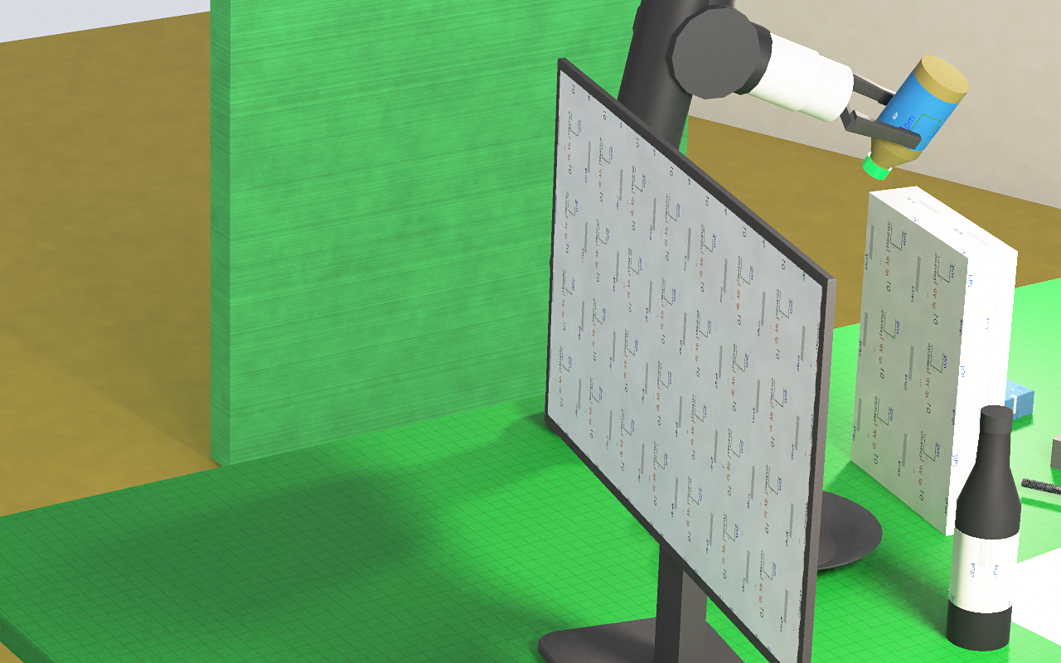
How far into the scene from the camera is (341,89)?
5.781m

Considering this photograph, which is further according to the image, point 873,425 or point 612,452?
point 873,425

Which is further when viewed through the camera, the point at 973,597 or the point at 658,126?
the point at 658,126

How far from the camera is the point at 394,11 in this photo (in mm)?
5789

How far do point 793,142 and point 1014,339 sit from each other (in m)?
3.485

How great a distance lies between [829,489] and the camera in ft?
12.156

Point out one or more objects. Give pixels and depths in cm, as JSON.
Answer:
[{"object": "box", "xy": [928, 347], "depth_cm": 359.1}]

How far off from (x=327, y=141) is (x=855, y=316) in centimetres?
128.8

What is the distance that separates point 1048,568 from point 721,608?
0.543m

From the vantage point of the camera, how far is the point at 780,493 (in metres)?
2.977

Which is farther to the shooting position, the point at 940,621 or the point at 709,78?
the point at 709,78

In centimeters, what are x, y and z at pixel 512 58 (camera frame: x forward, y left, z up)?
(594.9, 2.9, 45.0)

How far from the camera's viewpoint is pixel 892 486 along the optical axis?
3698 millimetres

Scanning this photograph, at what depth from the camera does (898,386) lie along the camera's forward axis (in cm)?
365.8

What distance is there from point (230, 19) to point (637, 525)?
7.229 feet

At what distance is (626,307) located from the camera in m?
3.262

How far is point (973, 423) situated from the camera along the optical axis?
3.571 m

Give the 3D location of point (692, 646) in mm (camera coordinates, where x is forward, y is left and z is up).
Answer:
(3259, -146, -284)
